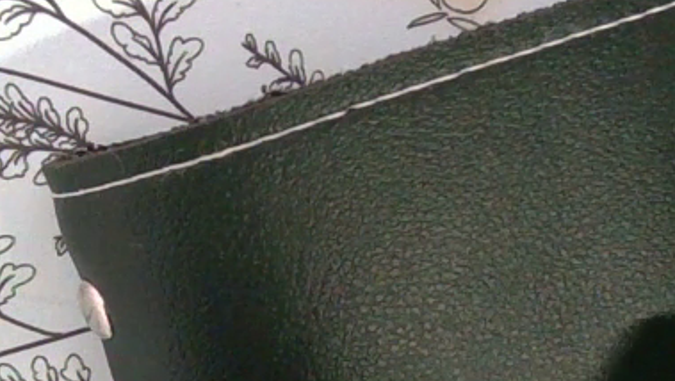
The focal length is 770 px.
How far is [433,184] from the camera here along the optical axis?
0.260 ft

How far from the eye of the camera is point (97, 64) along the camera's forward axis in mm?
86

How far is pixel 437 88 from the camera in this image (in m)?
0.08

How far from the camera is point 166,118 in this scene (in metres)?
0.09

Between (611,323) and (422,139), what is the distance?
0.03 m

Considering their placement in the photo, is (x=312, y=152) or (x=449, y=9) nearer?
(x=312, y=152)

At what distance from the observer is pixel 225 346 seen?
7.7 cm

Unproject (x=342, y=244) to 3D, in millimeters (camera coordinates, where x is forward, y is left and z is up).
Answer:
(78, 0, -6)

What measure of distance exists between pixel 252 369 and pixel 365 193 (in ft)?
0.07

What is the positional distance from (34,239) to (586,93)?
6.2 cm

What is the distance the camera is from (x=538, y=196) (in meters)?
0.08

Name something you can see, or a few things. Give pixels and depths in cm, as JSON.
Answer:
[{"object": "card holder", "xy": [419, 266], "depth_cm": 8.0}]

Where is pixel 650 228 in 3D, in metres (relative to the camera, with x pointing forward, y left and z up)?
(0.086, -0.035, -0.004)

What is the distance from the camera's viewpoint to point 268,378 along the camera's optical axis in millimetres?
78

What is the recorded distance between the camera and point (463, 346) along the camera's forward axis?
0.08 meters

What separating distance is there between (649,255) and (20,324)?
72 mm
